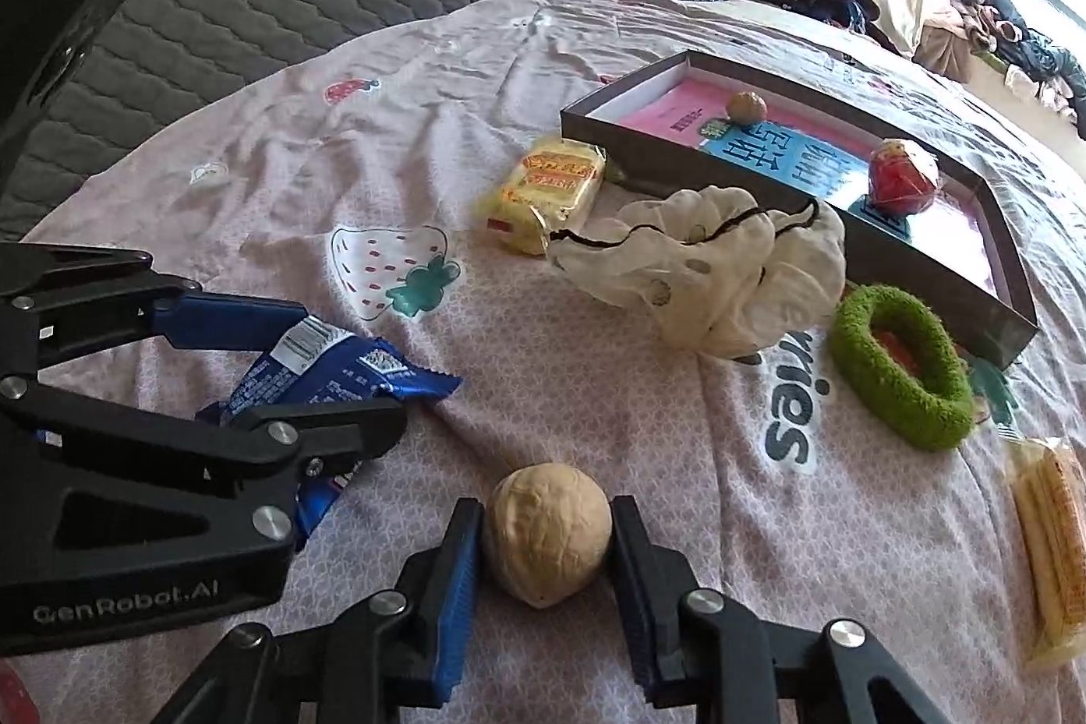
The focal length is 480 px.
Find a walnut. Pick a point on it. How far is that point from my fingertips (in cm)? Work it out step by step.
Where the fingertips would meet: at (552, 520), depth ≈ 12.9 cm
Walnut: at (551, 531), depth ≈ 10.0 cm
Ahead = object depth − fingertip depth = 10.0 − 12.9 = -2.9 cm
Right of the fingertips ≈ 0.0 cm
Down from the fingertips ≈ -0.6 cm
Distance = √(ahead² + right² + down²) = √((-2.9)² + 0.0² + (-0.6)²) = 3.0 cm
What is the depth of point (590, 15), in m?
0.522
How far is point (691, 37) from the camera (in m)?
0.471
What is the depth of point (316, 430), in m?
0.105
